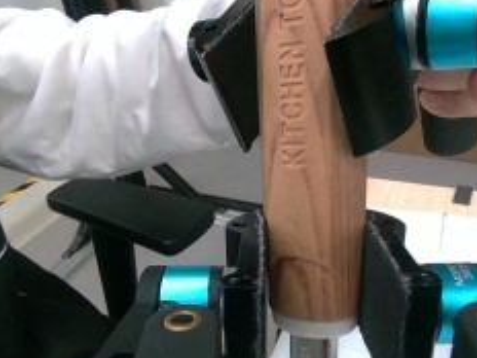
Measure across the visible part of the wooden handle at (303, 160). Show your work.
Real size ≈ 2.1 cm
Edge pixels: (264, 162), (359, 158)
Size in the image = √((359 - 264)² + (162 - 158)²) = 95 px
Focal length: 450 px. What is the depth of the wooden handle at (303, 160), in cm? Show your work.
Distance from the camera = focal length × real size / size in the image = 450 × 2.1 / 95 = 9.9 cm
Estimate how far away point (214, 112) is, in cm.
32.4
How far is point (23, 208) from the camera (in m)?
1.616
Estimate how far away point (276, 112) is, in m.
0.094
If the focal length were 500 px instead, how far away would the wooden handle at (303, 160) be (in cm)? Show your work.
Distance from the camera = focal length × real size / size in the image = 500 × 2.1 / 95 = 11.1 cm
